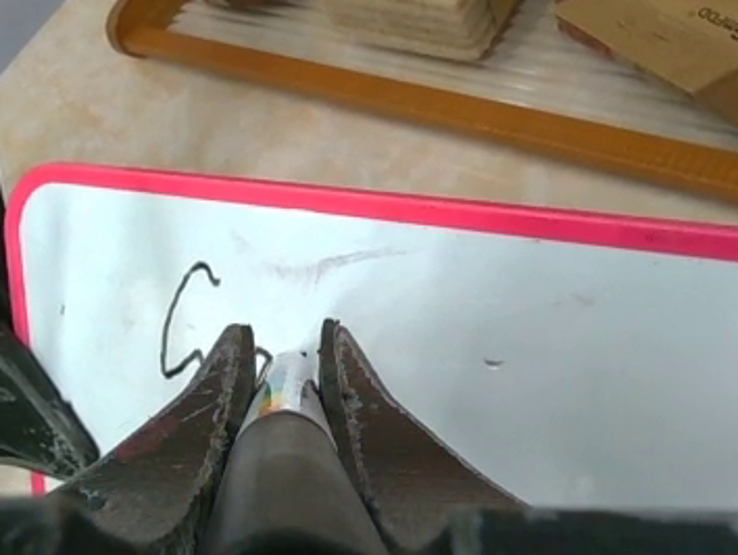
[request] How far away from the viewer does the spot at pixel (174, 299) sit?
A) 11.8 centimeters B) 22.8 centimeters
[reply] B)
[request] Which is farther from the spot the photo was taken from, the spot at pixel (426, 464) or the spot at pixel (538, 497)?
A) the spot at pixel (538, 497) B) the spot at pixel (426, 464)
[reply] A)
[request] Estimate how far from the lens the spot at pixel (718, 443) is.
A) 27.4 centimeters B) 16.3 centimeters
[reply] B)
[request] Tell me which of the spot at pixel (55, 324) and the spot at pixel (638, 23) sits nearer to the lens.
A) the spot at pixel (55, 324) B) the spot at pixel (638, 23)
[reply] A)
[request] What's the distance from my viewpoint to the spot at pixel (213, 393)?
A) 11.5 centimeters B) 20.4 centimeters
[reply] A)
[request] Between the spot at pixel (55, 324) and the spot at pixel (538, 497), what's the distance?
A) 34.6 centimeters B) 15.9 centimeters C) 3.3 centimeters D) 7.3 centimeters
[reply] B)
